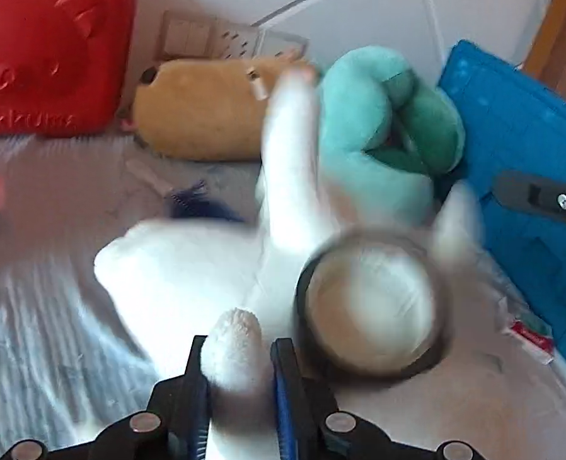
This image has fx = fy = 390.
Now find how far the surface at (419, 202) is from the surface at (7, 149).
A. 116.6 centimetres
B. 56.1 centimetres
B. 56.1 centimetres
Now find how far the surface at (17, 406) is from the surface at (398, 346).
A. 25.2 centimetres
B. 54.5 centimetres
A. 25.2 centimetres
Now find how far the surface at (152, 41) is from the surface at (280, 396).
A. 61.0 centimetres
B. 254.4 centimetres
C. 124.6 centimetres
D. 29.9 centimetres
A. 61.0 centimetres
Taking the surface at (17, 406) as the closer one, how much farther is the surface at (273, 45)?
A. 42.4 centimetres
B. 81.9 centimetres
A. 42.4 centimetres
depth of the surface at (419, 202)
A. 50.9 centimetres
B. 101.1 centimetres
A. 50.9 centimetres
Is the surface at (7, 149) at a shallower depth than the surface at (280, 396)?
A. Yes
B. No
B. No
